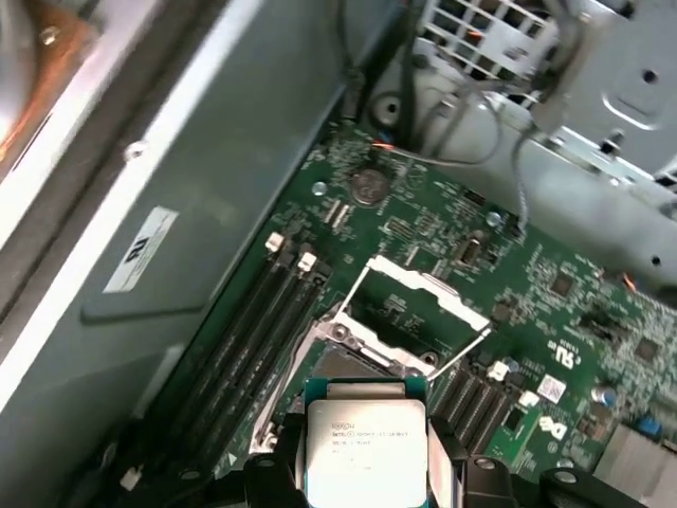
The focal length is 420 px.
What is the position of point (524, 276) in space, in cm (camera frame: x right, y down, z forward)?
(10.5, 1.0, 23.7)

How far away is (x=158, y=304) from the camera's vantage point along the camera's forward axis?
0.547ft

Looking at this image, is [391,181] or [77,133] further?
[391,181]

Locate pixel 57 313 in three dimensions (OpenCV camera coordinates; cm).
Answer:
(-6.0, 1.2, 8.9)

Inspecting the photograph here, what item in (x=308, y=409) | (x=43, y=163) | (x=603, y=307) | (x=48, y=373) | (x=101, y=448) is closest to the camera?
(x=43, y=163)

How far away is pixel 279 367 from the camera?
0.233m

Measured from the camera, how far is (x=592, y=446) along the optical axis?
9.00 inches

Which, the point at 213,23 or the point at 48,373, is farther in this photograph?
the point at 48,373

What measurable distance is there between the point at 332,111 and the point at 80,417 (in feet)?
0.639

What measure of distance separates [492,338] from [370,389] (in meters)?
0.112

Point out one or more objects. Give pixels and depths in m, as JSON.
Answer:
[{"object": "cpu", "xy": [366, 446], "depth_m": 0.144}]

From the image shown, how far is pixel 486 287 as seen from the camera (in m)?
0.237

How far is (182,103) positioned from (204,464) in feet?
0.672

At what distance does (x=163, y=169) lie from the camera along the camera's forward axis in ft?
0.380

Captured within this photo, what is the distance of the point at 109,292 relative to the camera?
0.414 ft

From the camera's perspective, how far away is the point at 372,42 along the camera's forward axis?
0.248 meters

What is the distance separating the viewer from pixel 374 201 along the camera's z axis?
0.235 m

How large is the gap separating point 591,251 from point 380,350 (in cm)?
14.5
